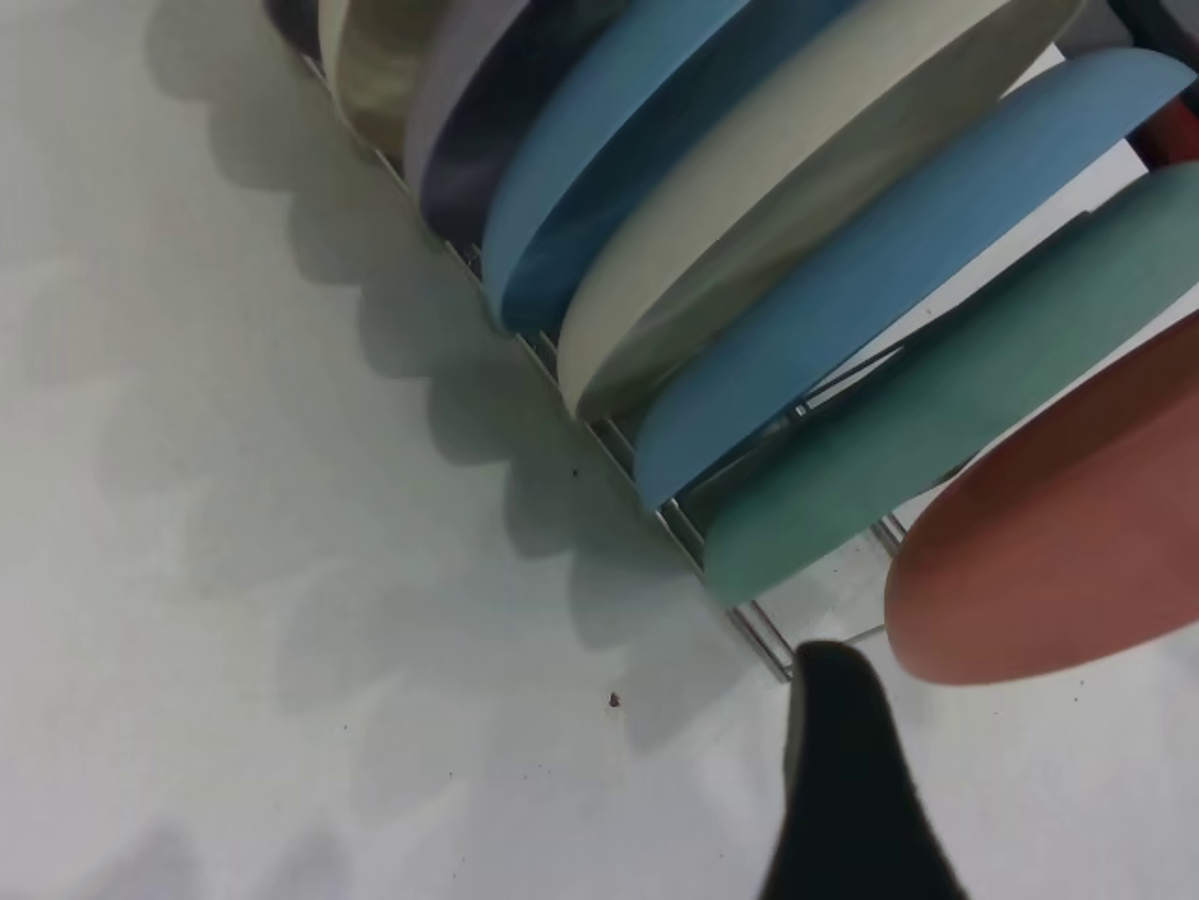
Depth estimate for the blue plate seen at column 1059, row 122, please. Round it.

26 centimeters

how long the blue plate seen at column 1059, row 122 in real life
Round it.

16 centimeters

